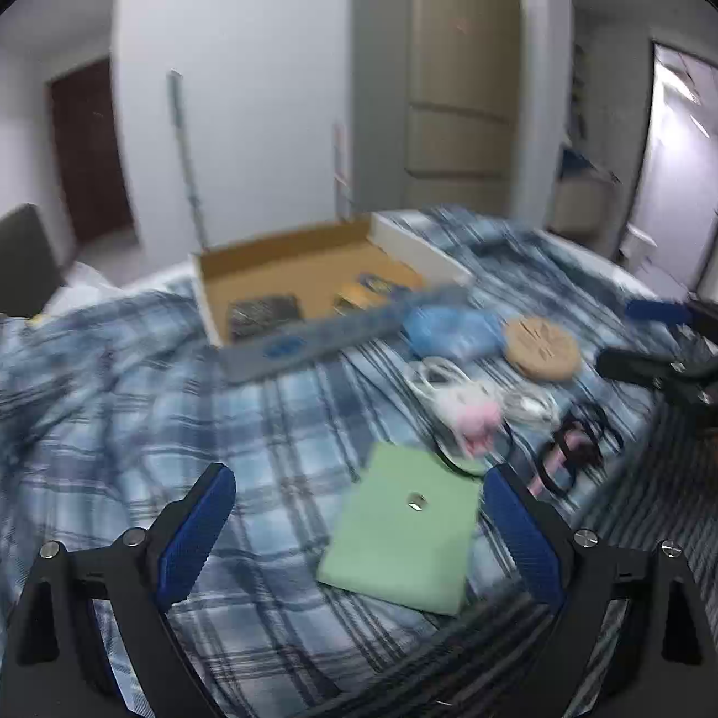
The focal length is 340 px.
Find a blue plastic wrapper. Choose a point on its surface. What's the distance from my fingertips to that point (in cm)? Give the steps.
Where the fingertips would meet: at (359, 461), depth ≈ 13.1 cm
Blue plastic wrapper: at (459, 335), depth ≈ 27.1 cm
Forward = object depth - fingertip depth = 27.1 - 13.1 = 14.0 cm
Right of the fingertips ≈ 8.3 cm
Down from the fingertips ≈ -6.6 cm
Distance = √(forward² + right² + down²) = √(14.0² + 8.3² + (-6.6)²) = 17.6 cm
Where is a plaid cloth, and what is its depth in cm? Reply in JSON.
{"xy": [106, 407], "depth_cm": 21.5}
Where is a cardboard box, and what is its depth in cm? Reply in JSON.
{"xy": [312, 263], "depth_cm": 39.3}
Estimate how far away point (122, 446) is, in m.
0.19
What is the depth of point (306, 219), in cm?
142.8
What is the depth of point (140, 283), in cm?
38.8
